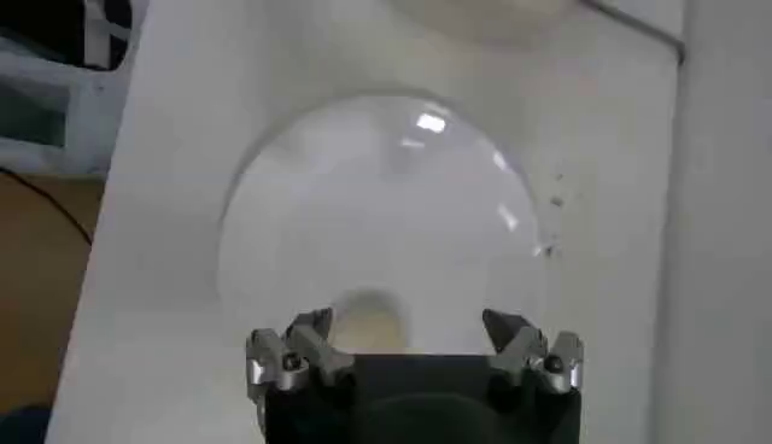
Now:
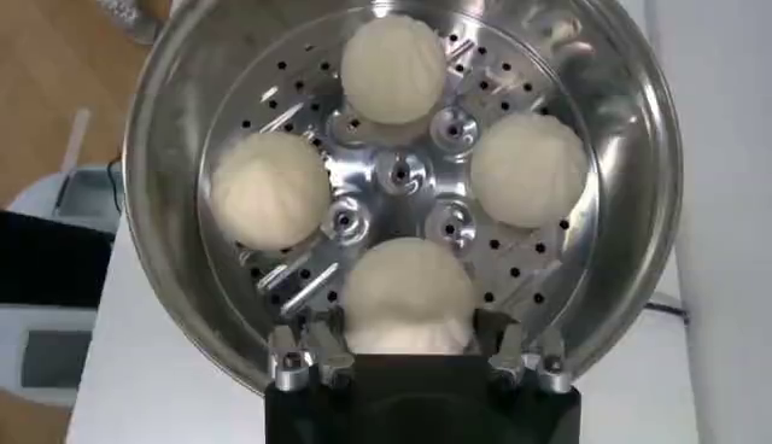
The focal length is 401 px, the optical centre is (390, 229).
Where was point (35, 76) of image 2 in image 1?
out of view
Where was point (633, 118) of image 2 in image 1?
out of view
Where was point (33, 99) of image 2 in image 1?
out of view
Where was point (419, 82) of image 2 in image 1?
out of view
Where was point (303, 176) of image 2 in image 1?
out of view
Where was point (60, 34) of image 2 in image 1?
out of view
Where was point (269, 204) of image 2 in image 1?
out of view
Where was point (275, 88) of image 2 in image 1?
out of view
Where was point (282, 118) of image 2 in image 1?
out of view
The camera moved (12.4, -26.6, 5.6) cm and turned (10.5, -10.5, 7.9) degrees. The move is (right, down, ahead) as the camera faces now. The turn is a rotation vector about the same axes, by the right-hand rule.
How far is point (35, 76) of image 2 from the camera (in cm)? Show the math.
Match in image 1: out of view, so can't triangulate
Estimated depth ≈ 137.1 cm
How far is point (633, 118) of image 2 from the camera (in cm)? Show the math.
Match in image 1: out of view, so can't triangulate
Estimated depth ≈ 21.9 cm
